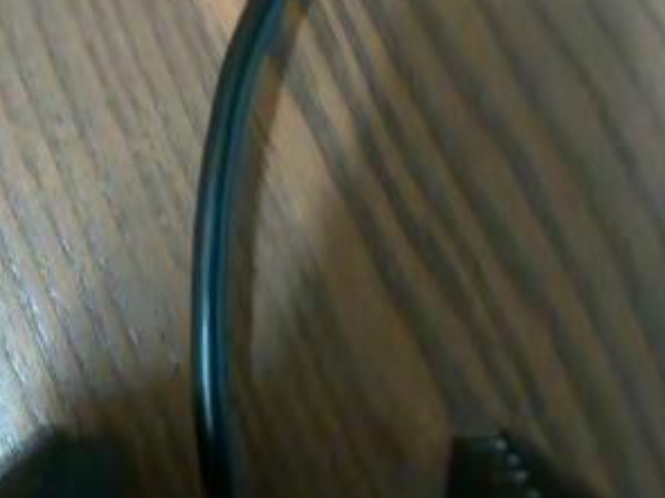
Does point [652, 253] lie beyond 6 centimetres of the camera? Yes or no?
Answer: Yes
If I'm looking through this camera, how far away is point [37, 354]? Roughly is fine.
Answer: Approx. 10 centimetres
Would you say point [158, 388] is behind point [614, 262], depth-wise, from the camera's view? Yes or no?
Answer: No
Please determine how far apart point [158, 388] and point [634, 41] are. Roughly is fine.
Answer: Approx. 10 centimetres
